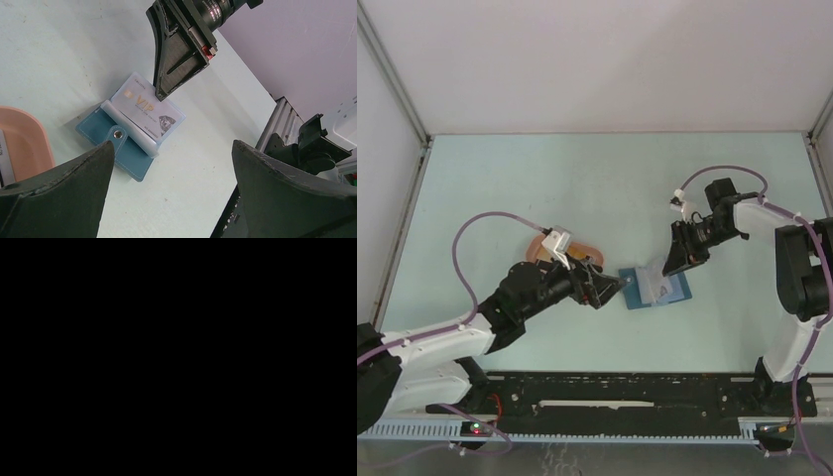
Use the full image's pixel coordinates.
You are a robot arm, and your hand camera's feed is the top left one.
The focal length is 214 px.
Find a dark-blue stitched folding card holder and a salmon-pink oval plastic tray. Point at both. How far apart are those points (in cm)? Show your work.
Dark-blue stitched folding card holder: pixel (128, 154), depth: about 26.6 cm
Salmon-pink oval plastic tray: pixel (18, 129), depth: about 22.1 cm
Gap across the image: about 11.1 cm
Depth gap = 26.6 - 22.1 = 4.5 cm
Straight-line distance = sqrt(gap across the image^2 + depth gap^2) = sqrt(11.1^2 + 4.5^2) = 12.0 cm
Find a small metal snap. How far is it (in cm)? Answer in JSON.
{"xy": [118, 133], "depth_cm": 24.9}
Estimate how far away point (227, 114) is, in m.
0.48
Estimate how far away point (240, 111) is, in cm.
51.4
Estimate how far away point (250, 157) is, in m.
0.11
